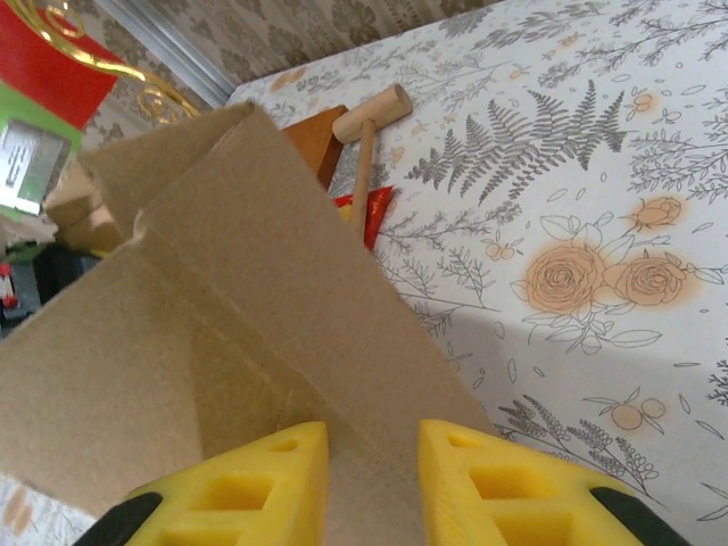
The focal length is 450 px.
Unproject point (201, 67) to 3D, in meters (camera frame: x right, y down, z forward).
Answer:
(-0.280, -0.347, 0.746)

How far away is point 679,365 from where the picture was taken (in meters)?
0.189

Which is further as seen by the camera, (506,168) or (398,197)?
(398,197)

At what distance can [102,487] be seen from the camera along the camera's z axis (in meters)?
0.092

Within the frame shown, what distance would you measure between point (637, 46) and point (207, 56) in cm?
66.5

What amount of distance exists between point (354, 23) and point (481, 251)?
0.394 m

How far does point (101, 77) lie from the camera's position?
0.383 m

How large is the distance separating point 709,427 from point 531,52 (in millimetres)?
290

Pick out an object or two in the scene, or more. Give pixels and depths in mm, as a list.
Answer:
- wooden mallet [365, 149]: 381 mm

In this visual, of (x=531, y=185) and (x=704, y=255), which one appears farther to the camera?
(x=531, y=185)

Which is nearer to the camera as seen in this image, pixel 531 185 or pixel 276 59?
pixel 531 185

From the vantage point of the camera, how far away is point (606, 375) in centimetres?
20.3

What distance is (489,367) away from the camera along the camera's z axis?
239 mm

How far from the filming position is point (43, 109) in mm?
321

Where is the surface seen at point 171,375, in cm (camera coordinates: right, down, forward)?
(-3.8, 2.0, 8.6)

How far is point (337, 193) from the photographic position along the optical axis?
1.339ft

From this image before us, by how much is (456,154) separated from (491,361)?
0.170 meters

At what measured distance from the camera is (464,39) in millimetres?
411
